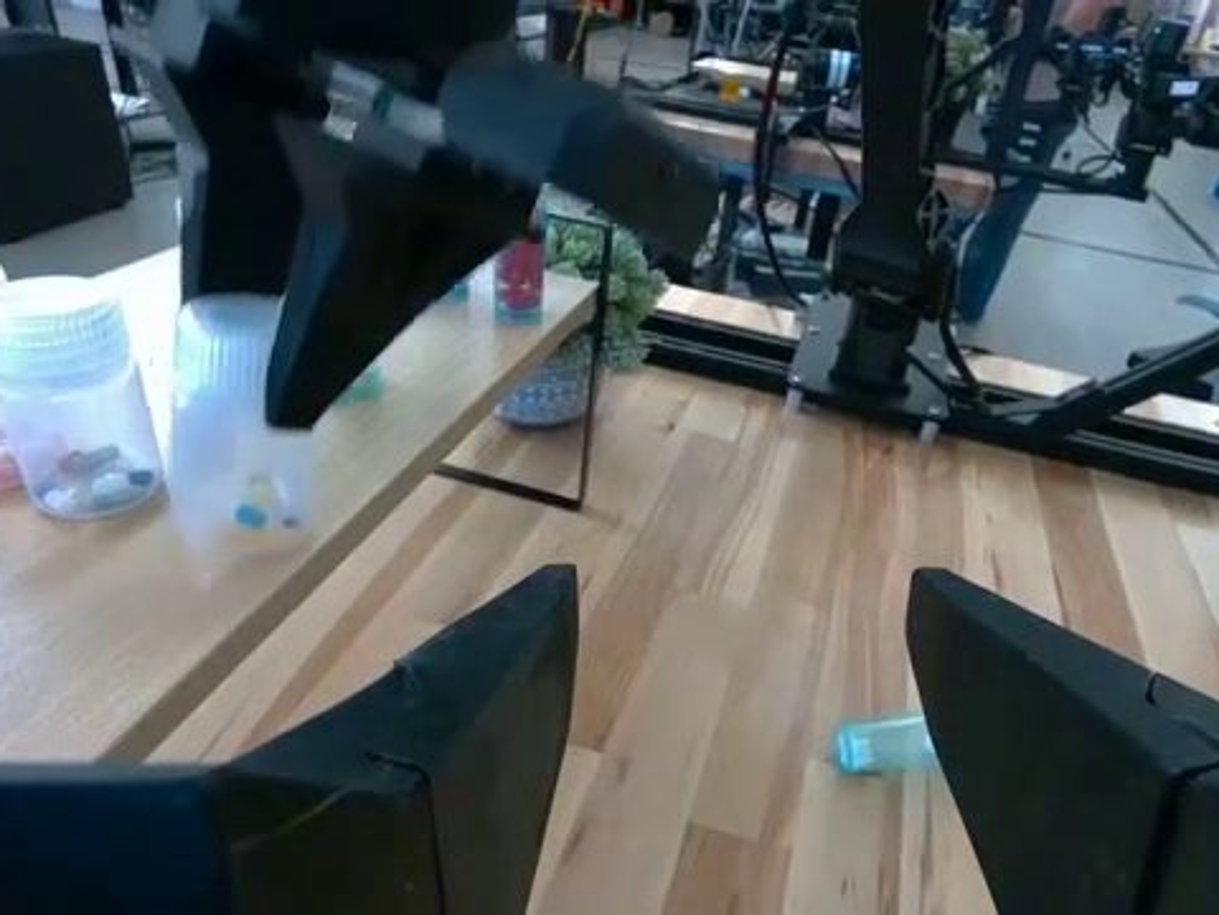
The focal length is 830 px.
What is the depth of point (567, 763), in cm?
35.6
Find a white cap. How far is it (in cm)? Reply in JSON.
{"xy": [49, 318], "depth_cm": 21.0}
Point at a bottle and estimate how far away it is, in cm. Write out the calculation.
Position in the image: (64, 377)
Edge pixels: (39, 277), (102, 516)
Size in the image = sqrt((102 - 39)^2 + (516 - 277)^2) = 247 px
Real size ≈ 6.7 cm
Distance from the camera = focal length * real size / size in the image = 830 * 6.7 / 247 = 22.5 cm
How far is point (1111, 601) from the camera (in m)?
0.501
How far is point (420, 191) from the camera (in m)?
0.189
